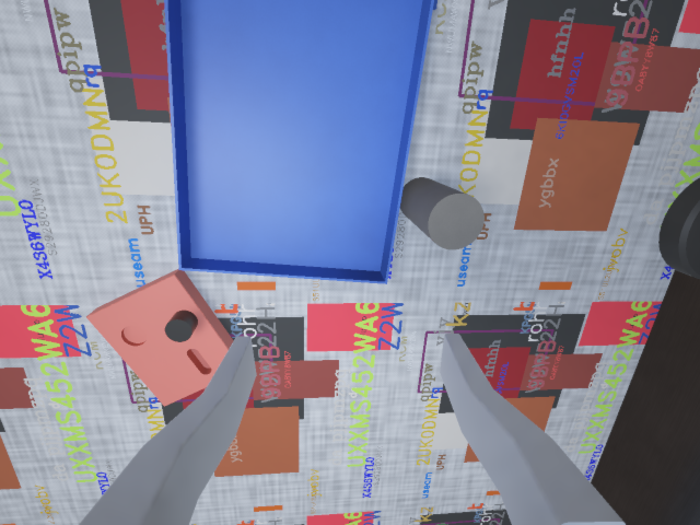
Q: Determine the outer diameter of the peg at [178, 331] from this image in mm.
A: 18 mm
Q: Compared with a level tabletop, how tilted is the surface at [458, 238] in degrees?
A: 0 deg
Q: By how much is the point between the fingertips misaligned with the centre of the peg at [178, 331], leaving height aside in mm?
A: 119 mm
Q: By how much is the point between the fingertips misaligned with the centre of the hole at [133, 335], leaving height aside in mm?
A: 158 mm
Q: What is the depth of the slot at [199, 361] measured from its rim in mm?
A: 8 mm
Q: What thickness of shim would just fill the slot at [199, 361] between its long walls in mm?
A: 9 mm
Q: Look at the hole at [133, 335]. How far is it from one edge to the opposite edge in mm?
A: 18 mm
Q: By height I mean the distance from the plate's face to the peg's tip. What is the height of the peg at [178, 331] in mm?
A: 14 mm
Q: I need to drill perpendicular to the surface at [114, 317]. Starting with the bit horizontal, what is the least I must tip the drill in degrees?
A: 90 deg
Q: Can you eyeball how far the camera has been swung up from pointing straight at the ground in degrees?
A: 21 deg
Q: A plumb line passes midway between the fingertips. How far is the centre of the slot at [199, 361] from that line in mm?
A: 134 mm
